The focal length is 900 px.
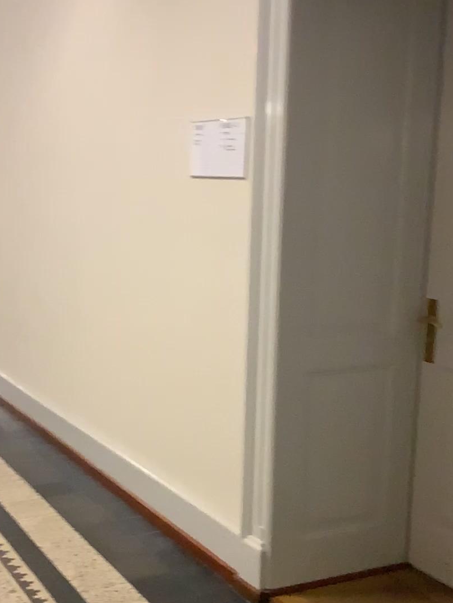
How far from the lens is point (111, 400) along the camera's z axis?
4279 millimetres

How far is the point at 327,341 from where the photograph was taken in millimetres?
3243

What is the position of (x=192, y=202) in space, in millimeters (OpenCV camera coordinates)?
(-137, -391, 3564)

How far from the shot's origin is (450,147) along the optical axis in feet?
10.6

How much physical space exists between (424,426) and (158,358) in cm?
115

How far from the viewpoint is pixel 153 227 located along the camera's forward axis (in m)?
3.85

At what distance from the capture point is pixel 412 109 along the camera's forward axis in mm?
3299

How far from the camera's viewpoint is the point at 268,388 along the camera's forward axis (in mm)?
3123

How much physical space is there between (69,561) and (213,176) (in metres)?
1.61

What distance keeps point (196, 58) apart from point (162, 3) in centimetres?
43

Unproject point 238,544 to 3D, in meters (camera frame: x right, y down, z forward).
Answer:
(0.04, 0.89, 3.27)

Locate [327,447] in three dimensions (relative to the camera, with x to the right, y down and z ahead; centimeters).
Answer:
(37, 54, 332)

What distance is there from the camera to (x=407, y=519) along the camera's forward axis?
3461 millimetres

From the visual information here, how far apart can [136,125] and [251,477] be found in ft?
5.53

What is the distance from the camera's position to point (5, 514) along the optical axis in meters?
3.97

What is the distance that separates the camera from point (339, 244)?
10.5 feet
